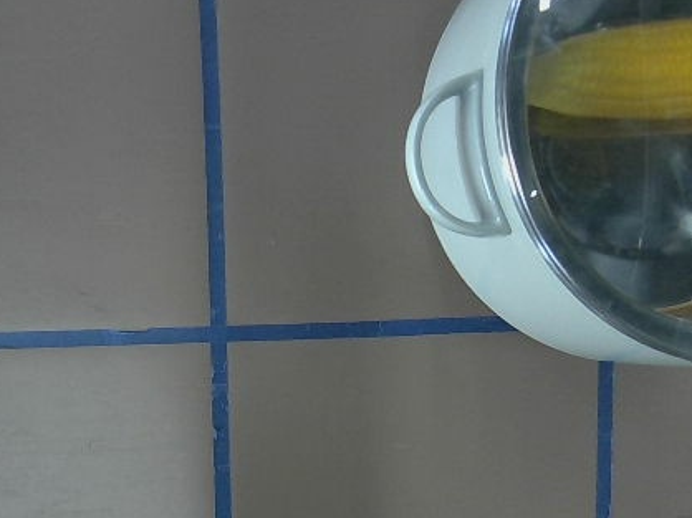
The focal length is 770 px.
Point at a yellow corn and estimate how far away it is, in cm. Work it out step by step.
Pixel: (656, 70)
Endpoints: (635, 119), (641, 23)
Span in the image = √((641 - 635)² + (119 - 23)²) = 96 px
Actual span ≈ 4.5 cm
Depth = focal length · actual span / span in the image = 770 · 4.5 / 96 = 36.1 cm
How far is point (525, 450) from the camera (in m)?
0.478
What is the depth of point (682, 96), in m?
0.377
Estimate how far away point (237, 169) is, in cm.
45.0
